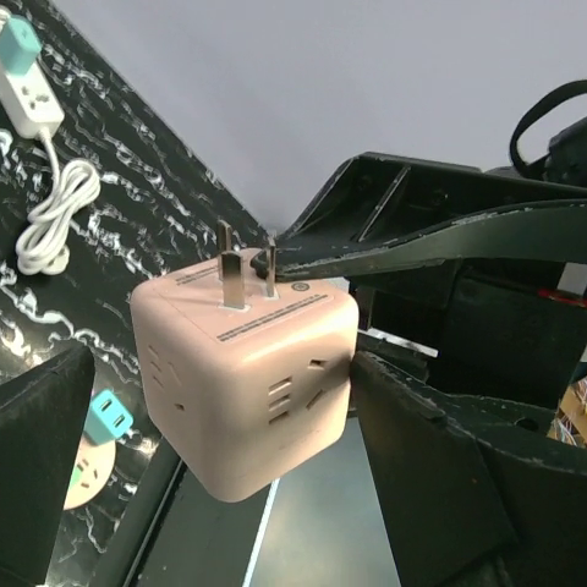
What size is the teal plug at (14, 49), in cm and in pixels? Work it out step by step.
Actual size ≈ 5.4 cm
Edge pixels: (2, 65), (32, 26)
Size in pixels = sqrt((32 - 2)^2 + (65 - 26)^2) = 49 px
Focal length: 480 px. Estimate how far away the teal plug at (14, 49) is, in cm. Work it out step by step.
Distance from the camera = focal length * actual size / size in pixels = 480 * 5.4 / 49 = 52.9 cm
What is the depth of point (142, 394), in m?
0.53
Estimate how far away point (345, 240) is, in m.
0.16
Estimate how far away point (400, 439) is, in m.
0.11
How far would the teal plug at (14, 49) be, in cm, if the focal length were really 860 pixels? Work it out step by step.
Distance from the camera = focal length * actual size / size in pixels = 860 * 5.4 / 49 = 94.8 cm
